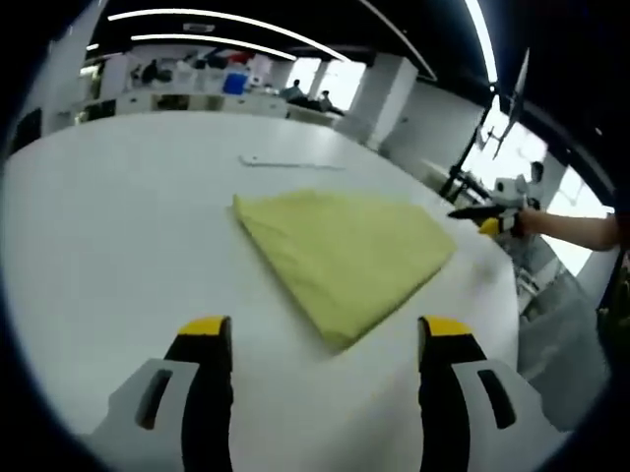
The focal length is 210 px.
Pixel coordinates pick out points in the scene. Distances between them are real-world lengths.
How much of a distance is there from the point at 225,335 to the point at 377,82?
4863 millimetres

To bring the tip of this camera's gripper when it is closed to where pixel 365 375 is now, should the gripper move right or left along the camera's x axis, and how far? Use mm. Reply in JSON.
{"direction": "right", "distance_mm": 35}

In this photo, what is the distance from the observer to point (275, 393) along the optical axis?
0.334ft

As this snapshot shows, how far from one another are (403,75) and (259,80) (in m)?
3.492

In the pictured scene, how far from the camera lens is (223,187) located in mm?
273

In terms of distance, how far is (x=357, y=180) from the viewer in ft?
1.636

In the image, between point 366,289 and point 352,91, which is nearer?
point 366,289

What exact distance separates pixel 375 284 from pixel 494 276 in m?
0.384

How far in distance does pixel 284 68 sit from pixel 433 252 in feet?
25.423

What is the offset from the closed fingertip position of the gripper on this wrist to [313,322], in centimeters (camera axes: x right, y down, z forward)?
(-0.5, 2.5, 3.5)

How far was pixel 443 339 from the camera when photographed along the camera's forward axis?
8.0 centimetres

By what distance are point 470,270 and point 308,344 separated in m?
0.360

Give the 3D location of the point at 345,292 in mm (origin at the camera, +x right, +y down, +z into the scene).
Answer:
(21, 60, 194)

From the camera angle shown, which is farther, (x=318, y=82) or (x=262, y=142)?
(x=318, y=82)

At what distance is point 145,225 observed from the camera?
6.38 inches

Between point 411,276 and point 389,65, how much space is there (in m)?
4.786

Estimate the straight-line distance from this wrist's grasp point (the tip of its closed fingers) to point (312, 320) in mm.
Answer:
44

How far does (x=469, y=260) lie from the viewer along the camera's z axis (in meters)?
0.375

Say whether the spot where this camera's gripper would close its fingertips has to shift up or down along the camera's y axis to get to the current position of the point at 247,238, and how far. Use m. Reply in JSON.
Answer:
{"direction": "up", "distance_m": 0.042}

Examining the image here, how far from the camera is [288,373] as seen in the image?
11.8cm

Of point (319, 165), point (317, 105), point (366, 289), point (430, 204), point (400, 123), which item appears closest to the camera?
point (366, 289)

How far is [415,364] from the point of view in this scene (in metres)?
0.149

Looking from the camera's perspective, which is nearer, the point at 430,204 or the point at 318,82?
the point at 430,204

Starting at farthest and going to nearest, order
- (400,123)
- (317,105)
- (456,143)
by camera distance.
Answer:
(400,123) > (456,143) > (317,105)

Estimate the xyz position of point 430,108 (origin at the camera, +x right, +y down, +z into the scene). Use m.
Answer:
(2.510, -2.840, 3.807)

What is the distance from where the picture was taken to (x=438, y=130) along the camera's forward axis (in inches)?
149.75

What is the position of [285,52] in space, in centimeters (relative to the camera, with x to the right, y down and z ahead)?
(-124.0, -588.7, 497.0)
